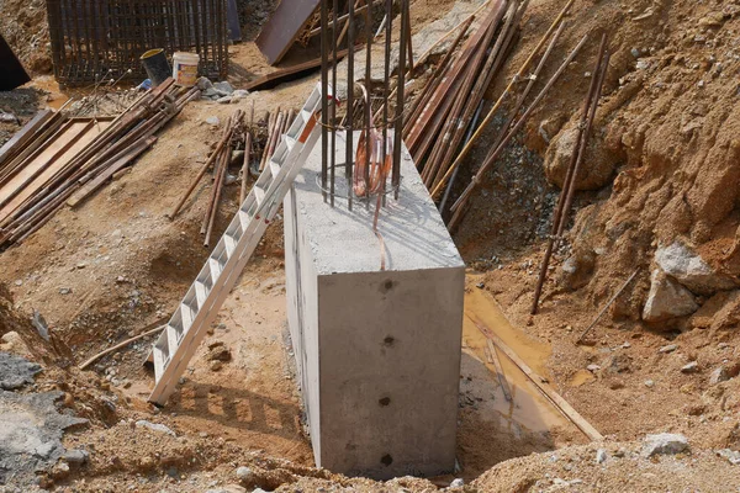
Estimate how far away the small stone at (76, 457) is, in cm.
585.5
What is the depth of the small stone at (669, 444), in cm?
615.2
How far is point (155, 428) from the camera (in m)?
6.719
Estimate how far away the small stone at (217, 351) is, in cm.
1032.0
